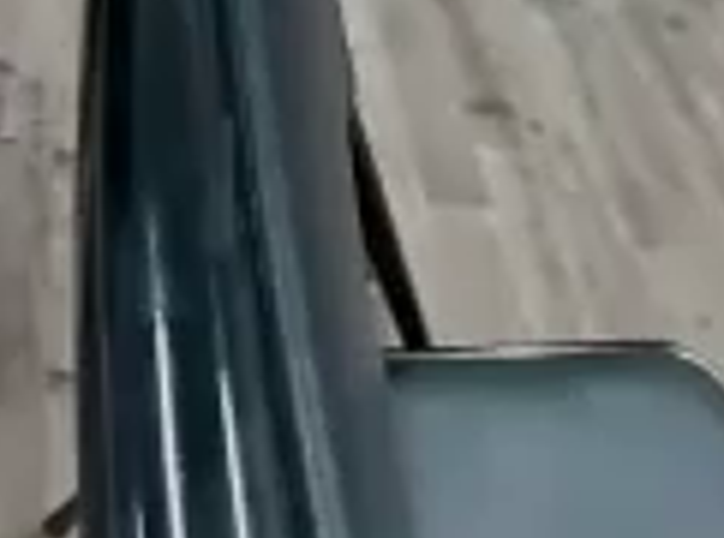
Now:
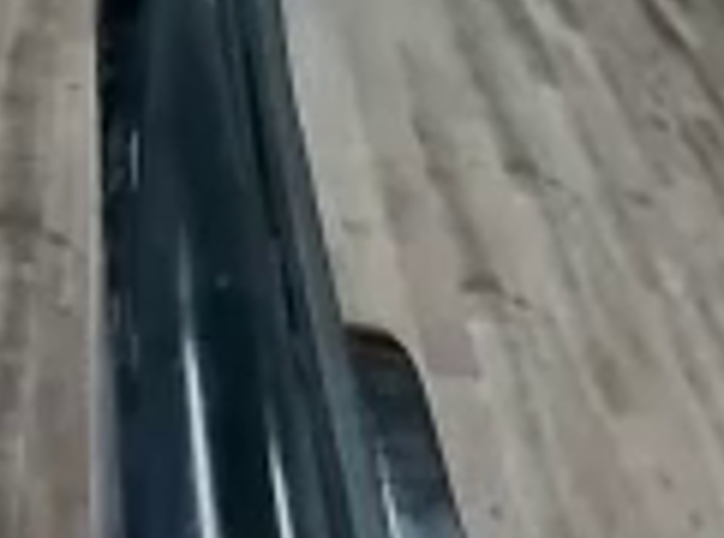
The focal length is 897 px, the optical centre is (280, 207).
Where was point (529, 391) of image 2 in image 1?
[546, 221]
